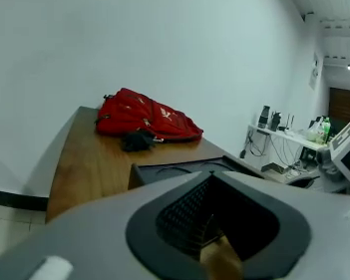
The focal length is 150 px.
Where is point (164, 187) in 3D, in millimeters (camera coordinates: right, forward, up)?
(-7, 98, -30)

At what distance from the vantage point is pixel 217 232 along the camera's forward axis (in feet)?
0.707

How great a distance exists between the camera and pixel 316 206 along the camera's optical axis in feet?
0.175

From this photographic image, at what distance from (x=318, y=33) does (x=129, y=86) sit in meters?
3.090

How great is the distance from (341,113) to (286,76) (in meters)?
4.418

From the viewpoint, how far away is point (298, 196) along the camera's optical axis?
0.213 feet

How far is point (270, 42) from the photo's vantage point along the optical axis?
1204 millimetres

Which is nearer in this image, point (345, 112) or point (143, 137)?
point (143, 137)

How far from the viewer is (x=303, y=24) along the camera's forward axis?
1.423 metres

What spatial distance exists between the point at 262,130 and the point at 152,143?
4.160 feet

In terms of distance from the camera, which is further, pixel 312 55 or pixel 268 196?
pixel 312 55

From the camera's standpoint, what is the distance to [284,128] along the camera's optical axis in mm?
1434

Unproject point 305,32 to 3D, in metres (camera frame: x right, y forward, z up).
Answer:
(2.105, 1.445, 1.681)

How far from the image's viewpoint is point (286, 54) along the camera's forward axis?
1422 mm

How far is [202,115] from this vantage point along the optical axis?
1.149 meters

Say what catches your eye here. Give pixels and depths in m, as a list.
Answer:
- box (185, 169): 0.309 m

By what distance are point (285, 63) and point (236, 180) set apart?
2.224 m

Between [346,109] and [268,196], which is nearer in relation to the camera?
[268,196]
